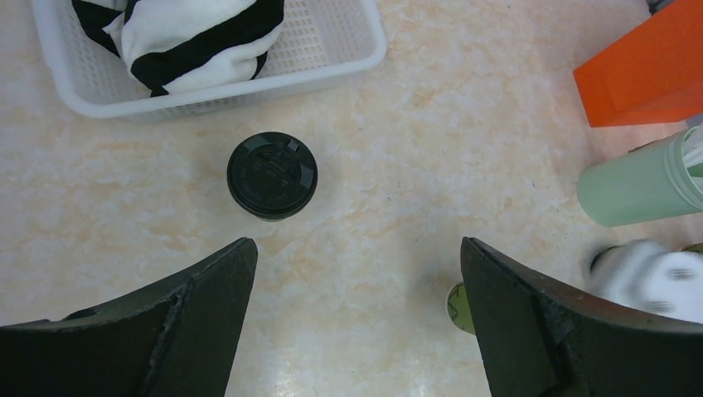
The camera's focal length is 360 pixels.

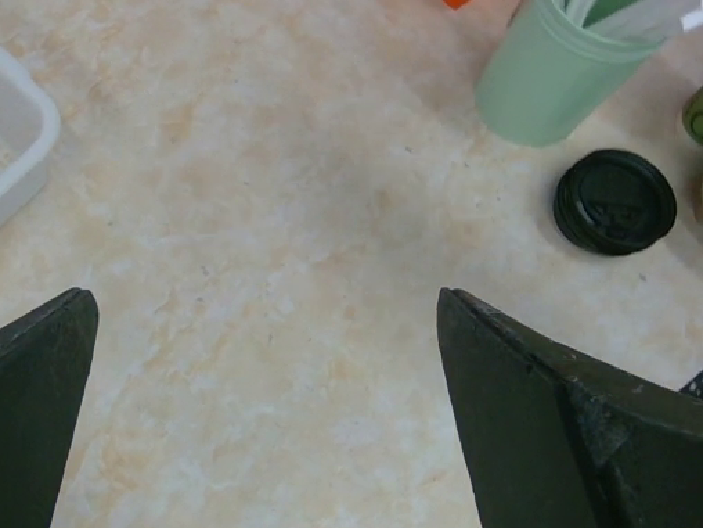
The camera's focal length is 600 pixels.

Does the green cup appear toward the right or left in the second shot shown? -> Right.
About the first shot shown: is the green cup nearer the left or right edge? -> Right.
